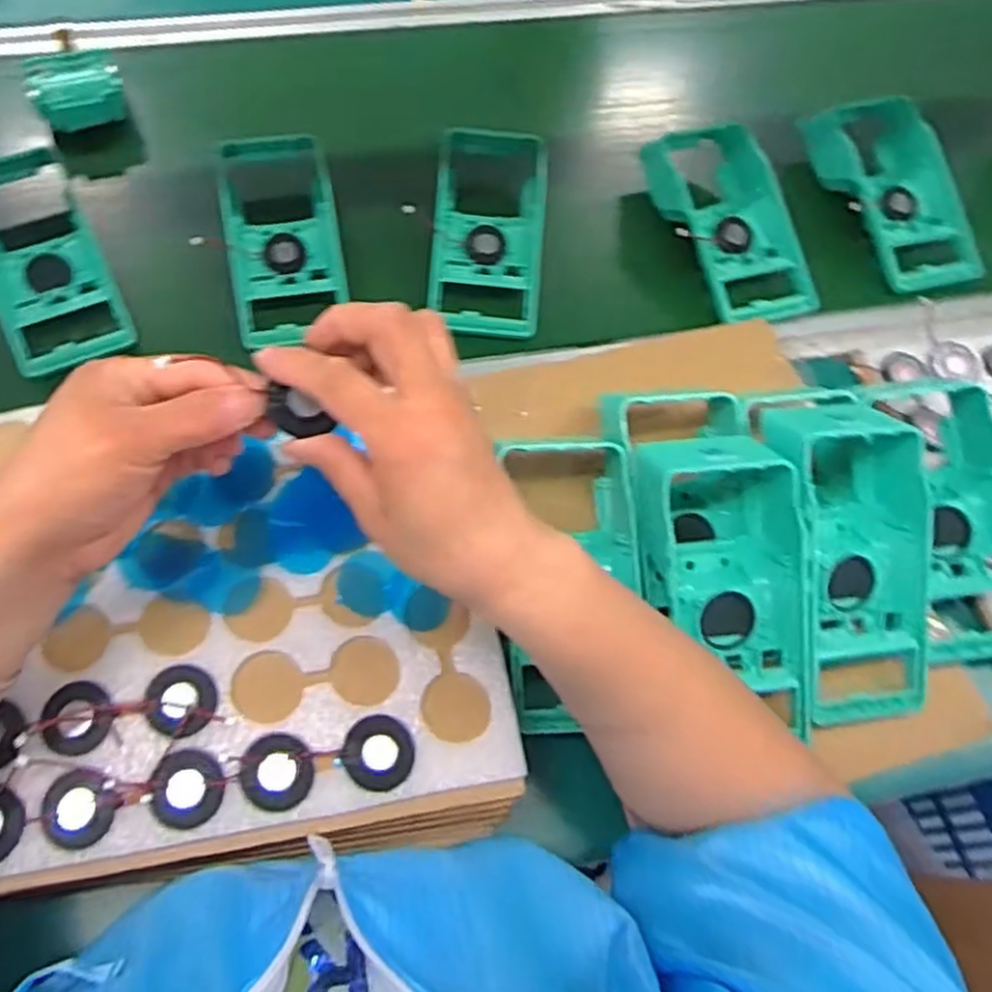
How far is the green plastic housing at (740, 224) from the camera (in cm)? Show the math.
Edges: (689, 129), (778, 322)
Physical size ≈ 17.2 cm
Size in the image = sqrt((778 - 689)^2 + (322 - 129)^2) = 213 px
Focal length ≈ 760 px
Distance from the camera = focal length * physical size / size in the image = 760 * 17.2 / 213 = 61.4 cm
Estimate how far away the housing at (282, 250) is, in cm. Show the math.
Edges: (264, 137), (296, 344)
Physical size ≈ 16.0 cm
Size in the image = sqrt((296 - 264)^2 + (344 - 137)^2) = 209 px
Distance from the camera = focal length * physical size / size in the image = 760 * 16.0 / 209 = 58.2 cm
